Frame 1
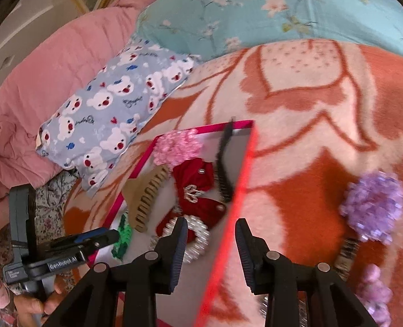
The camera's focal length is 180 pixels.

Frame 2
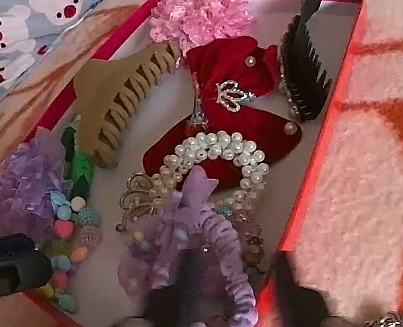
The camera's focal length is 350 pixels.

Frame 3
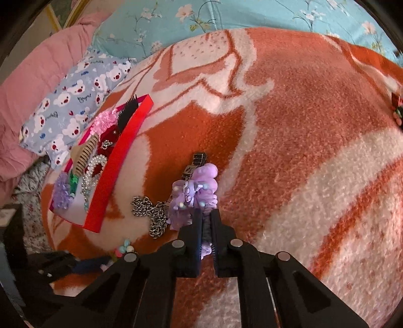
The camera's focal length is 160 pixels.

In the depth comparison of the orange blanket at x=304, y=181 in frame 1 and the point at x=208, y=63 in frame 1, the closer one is the orange blanket at x=304, y=181 in frame 1.
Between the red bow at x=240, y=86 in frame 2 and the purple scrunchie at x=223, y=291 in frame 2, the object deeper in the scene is the red bow.
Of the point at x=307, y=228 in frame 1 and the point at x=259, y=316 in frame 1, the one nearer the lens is the point at x=259, y=316 in frame 1.
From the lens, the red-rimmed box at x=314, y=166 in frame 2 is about one hundred fifty-four millimetres away.
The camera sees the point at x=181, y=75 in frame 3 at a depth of three hundred twenty-seven millimetres.
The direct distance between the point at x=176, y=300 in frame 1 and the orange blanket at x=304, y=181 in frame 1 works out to one hundred ninety-seven millimetres.
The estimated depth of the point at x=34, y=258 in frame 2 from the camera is one hundred fifty-six millimetres.
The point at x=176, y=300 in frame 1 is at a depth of one hundred forty-four millimetres.
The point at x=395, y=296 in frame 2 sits one hundred thirty-five millimetres from the camera.
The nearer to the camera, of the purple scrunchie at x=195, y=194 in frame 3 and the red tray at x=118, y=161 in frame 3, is the purple scrunchie.
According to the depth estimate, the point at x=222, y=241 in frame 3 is eighty-two millimetres from the camera.
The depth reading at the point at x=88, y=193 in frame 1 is four hundred eleven millimetres.
